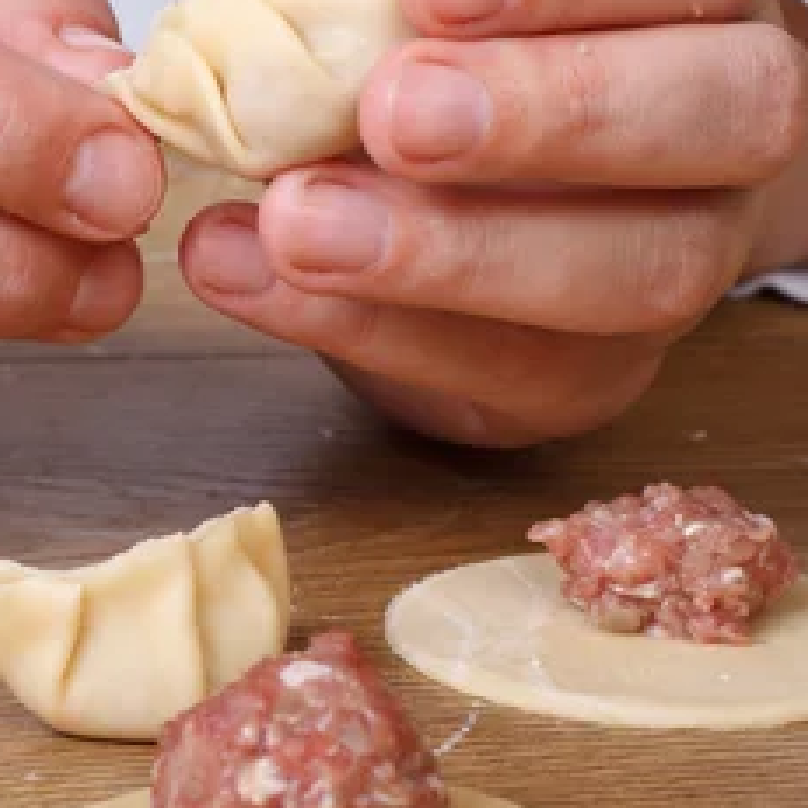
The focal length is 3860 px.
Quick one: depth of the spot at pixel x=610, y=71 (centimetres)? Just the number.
61.7
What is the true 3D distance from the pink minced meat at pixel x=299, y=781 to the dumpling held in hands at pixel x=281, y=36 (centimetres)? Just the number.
12.8
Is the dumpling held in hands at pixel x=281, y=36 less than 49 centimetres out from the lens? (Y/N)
N.
